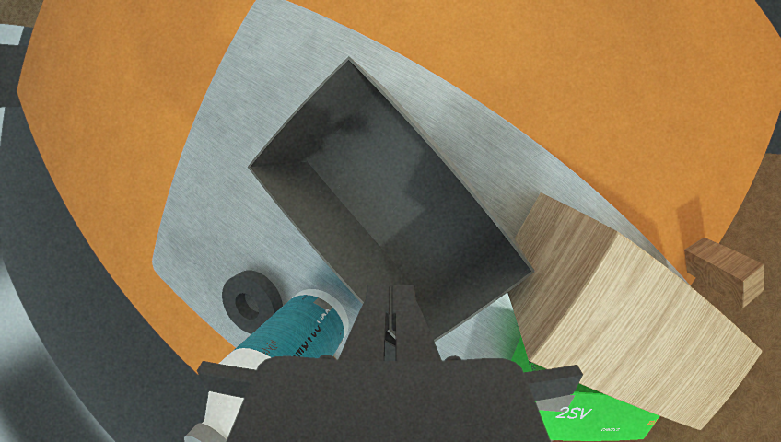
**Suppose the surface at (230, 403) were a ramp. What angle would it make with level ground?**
61°

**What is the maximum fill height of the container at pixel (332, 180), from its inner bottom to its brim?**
91 mm

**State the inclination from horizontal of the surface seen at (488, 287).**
90°

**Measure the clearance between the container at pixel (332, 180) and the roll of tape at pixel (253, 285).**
120 mm

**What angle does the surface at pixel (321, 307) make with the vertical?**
0°

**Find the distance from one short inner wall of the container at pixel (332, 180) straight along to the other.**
167 mm

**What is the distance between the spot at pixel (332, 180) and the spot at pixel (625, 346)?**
257 mm

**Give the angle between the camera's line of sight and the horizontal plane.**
74°

